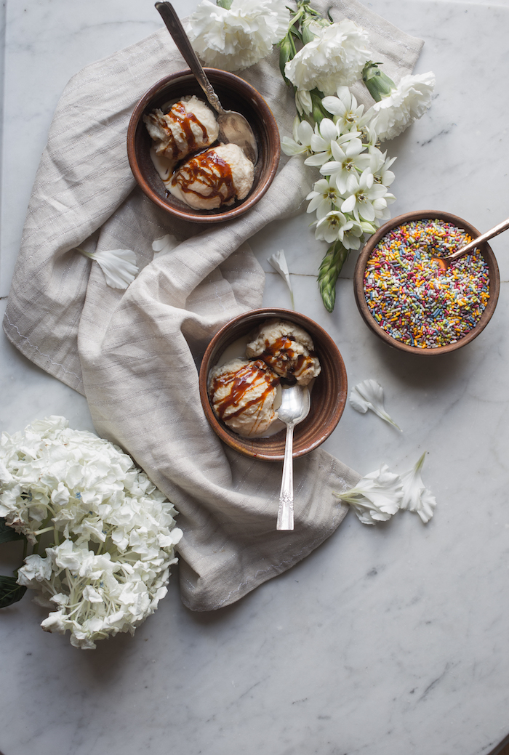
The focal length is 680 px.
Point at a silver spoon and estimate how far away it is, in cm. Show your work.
Position in the image: (290, 418)
Opposite edges: (282, 528), (296, 385)
Size in pixels = sqrt((296 - 282)^2 + (528 - 385)^2) = 144 px
Physical size ≈ 12.7 cm
Distance from the camera = focal length * physical size / size in pixels = 680 * 12.7 / 144 = 60.0 cm
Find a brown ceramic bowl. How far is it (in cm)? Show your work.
Position in the image: (230, 101)
Opposite edges: (130, 161), (275, 120)
Size in pixels = sqrt((275 - 130)^2 + (161 - 120)^2) = 151 px
Physical size ≈ 13.0 cm
Distance from the camera = focal length * physical size / size in pixels = 680 * 13.0 / 151 = 58.5 cm
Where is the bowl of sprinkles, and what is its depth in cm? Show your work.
Position in the image: (425, 284)
Opposite edges: (368, 241), (484, 326)
Size in pixels = sqrt((484 - 368)^2 + (326 - 241)^2) = 144 px
Physical size ≈ 12.6 cm
Distance from the camera = focal length * physical size / size in pixels = 680 * 12.6 / 144 = 59.5 cm
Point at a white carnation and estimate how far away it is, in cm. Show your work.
Position in the image: (330, 58)
Opposite edges: (293, 83), (366, 33)
Size in pixels = sqrt((366 - 293)^2 + (83 - 33)^2) = 88 px
Physical size ≈ 7.4 cm
Distance from the camera = focal length * physical size / size in pixels = 680 * 7.4 / 88 = 57.2 cm
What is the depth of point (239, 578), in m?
0.620
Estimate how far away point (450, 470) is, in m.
0.649
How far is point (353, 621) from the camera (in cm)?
63.9
